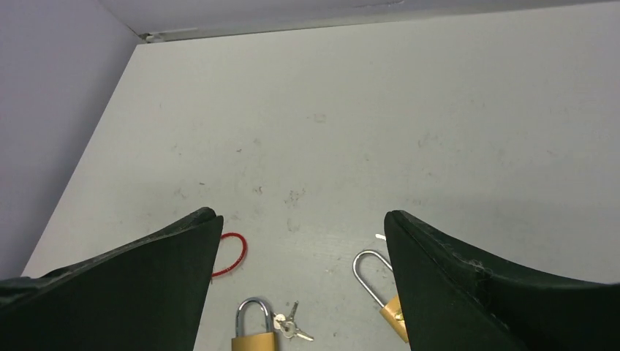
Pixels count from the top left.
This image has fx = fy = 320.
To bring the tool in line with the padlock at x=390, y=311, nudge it right.
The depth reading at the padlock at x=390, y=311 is 15 inches.
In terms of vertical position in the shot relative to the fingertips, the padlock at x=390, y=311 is further down.
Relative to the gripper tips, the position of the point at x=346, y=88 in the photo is higher.
